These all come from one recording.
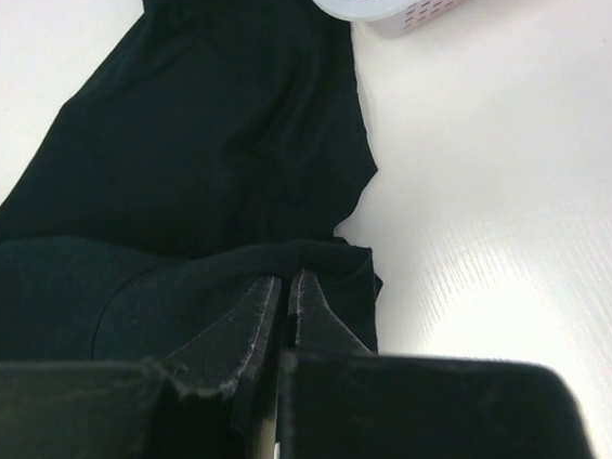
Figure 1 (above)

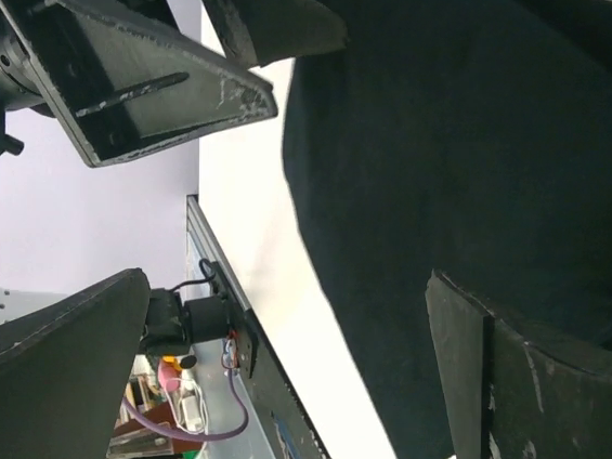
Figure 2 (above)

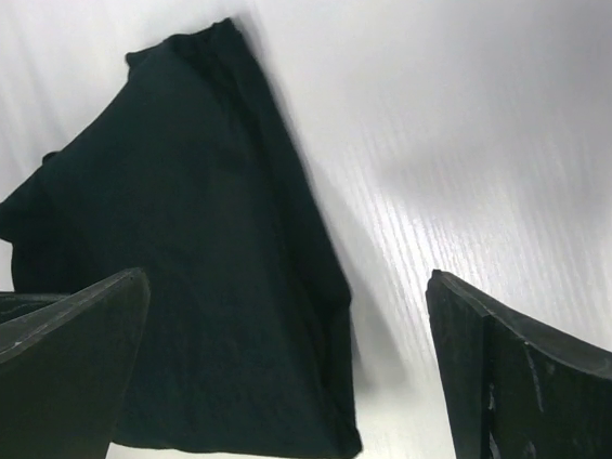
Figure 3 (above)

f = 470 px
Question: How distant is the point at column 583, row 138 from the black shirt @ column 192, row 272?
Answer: The straight-line distance between the black shirt @ column 192, row 272 and the point at column 583, row 138 is 208 millimeters.

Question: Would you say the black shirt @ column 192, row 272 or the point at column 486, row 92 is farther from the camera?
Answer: Of the black shirt @ column 192, row 272 and the point at column 486, row 92, the more distant from the viewpoint is the black shirt @ column 192, row 272.

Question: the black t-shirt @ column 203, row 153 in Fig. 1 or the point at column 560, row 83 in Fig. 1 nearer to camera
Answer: Measured from the camera, the closer of the black t-shirt @ column 203, row 153 in Fig. 1 and the point at column 560, row 83 in Fig. 1 is the point at column 560, row 83 in Fig. 1.

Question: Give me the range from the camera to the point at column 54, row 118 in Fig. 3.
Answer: Relative to the camera, the point at column 54, row 118 in Fig. 3 sits at a depth of 329 millimeters.

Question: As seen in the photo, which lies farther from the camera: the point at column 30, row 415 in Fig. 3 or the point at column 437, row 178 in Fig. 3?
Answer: Looking at the point at column 30, row 415 in Fig. 3 and the point at column 437, row 178 in Fig. 3, the one further back is the point at column 437, row 178 in Fig. 3.

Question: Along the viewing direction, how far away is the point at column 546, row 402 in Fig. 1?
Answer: From the lens, the point at column 546, row 402 in Fig. 1 is about 34 millimeters away.

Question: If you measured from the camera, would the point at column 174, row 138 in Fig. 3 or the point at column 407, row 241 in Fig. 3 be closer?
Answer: Weighing the point at column 174, row 138 in Fig. 3 against the point at column 407, row 241 in Fig. 3 for camera distance, the nearer is the point at column 407, row 241 in Fig. 3.

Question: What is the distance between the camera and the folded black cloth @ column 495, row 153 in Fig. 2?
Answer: Along the camera's viewing axis, the folded black cloth @ column 495, row 153 in Fig. 2 is 212 millimeters out.

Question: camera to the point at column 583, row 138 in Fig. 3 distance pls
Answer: Seen from the camera, the point at column 583, row 138 in Fig. 3 lies at a depth of 165 millimeters.

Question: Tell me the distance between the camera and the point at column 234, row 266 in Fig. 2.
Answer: The distance between the camera and the point at column 234, row 266 in Fig. 2 comes out to 651 millimeters.

